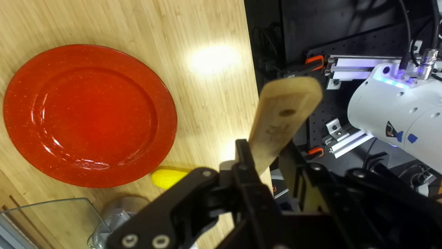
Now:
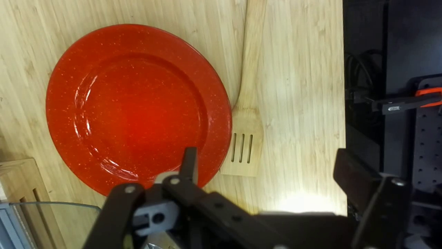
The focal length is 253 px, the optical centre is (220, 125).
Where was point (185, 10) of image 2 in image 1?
[119, 25]
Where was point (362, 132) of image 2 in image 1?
hidden
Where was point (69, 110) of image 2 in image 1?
[29, 124]
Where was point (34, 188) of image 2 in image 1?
[9, 195]
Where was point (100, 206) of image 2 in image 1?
[76, 195]
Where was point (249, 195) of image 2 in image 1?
[197, 158]
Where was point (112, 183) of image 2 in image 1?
[84, 175]
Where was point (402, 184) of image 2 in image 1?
on the gripper
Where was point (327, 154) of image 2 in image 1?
[249, 119]
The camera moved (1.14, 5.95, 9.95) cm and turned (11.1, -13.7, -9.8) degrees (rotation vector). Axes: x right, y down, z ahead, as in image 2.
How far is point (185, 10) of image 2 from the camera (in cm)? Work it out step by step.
In image 1: (119, 25)
Lens distortion: small
With the camera's turn undone = (119, 25) rotated by (-11.1, 13.7, 9.8) degrees = (200, 73)
Shift in y = 73 − 10 = 63 px
Pixels from centre = 73 − 125 = -52 px
Depth = (focal length × move down − pixels from centre × move ahead) / shift = (253 × 5.95 − (-52) × 9.95) / 63 = (1505.35 − (-517.4)) / 63 = 2022.75 / 63 = 32.1 cm
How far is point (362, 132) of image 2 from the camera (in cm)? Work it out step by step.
In image 1: hidden, so can't triangulate
Depth ≈ 52.0 cm
